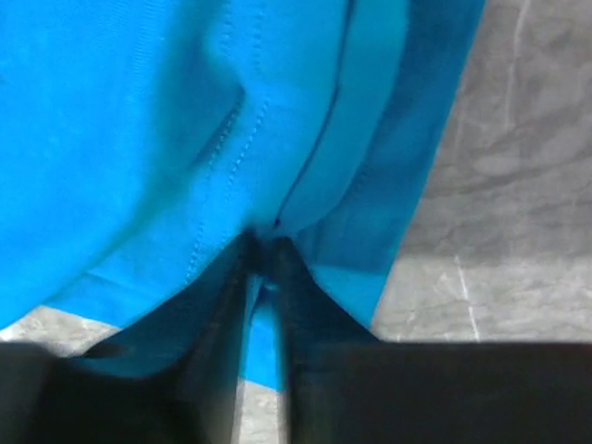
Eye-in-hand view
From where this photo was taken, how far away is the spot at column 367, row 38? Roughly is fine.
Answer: Somewhere near 12 centimetres.
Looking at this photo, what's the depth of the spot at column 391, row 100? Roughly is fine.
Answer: Roughly 13 centimetres.
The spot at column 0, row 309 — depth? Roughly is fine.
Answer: Approximately 19 centimetres.
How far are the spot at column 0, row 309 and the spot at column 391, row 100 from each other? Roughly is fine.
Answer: My estimate is 15 centimetres.
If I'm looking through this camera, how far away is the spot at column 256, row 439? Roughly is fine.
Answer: About 22 centimetres.
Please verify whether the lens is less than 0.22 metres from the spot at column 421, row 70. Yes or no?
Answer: Yes.
